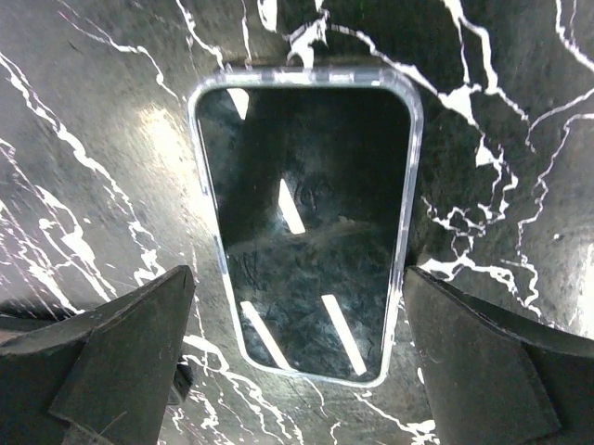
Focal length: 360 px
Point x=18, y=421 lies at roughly 0.059 m from the camera.
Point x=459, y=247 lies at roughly 0.138 m from the camera.
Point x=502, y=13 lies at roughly 0.093 m from the camera.
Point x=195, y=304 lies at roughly 0.197 m from the camera.
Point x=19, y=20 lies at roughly 0.124 m from the camera.
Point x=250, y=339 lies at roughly 0.185 m from the camera.
